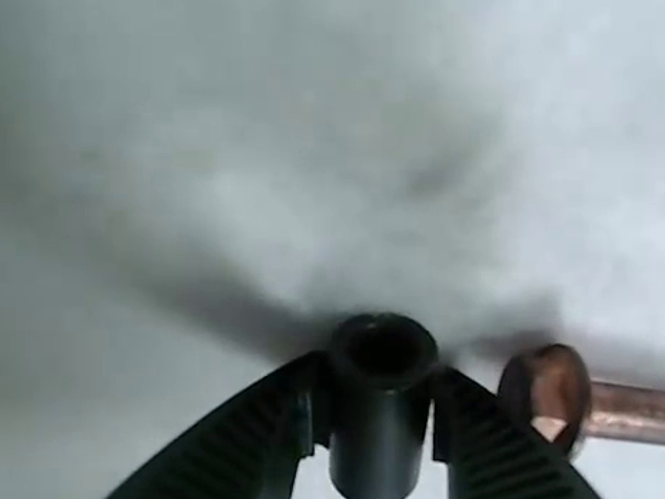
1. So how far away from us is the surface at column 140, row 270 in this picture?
118 mm.
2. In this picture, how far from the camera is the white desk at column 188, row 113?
100 mm.
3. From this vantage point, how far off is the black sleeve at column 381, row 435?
115 mm.
